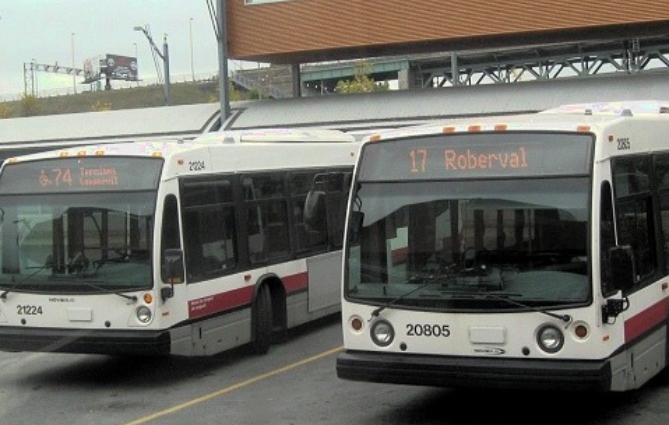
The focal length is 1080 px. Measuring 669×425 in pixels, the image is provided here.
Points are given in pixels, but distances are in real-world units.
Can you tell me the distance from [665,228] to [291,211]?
19.2ft

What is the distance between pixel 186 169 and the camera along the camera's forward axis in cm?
1238

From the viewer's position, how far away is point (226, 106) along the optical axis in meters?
37.0

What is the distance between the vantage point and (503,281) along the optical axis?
8.82 m

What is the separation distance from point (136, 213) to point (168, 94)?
46.7 m

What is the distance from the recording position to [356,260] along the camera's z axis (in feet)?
31.2

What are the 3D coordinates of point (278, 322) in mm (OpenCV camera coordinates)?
(-740, 1453, 14322)

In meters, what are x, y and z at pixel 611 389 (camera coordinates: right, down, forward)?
(2.22, 1.42, 8.57)

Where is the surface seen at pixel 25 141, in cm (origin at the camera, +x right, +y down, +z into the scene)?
(-1125, -257, 3975)

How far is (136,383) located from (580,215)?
19.3 ft

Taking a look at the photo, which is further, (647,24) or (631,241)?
(647,24)

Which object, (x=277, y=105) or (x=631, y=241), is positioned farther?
(x=277, y=105)

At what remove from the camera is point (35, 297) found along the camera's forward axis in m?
12.0

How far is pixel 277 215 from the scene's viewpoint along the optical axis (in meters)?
14.4

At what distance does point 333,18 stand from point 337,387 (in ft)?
88.1

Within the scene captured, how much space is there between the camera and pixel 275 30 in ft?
123

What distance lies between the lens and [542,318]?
8.66m

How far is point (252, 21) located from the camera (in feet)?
124

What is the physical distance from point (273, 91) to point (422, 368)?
58.8 m

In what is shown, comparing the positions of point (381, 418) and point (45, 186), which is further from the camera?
point (45, 186)

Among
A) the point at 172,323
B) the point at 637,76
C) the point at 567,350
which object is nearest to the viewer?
the point at 567,350

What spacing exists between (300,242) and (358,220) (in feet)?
17.8

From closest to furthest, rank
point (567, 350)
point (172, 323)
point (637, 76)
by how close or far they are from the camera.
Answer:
point (567, 350) < point (172, 323) < point (637, 76)
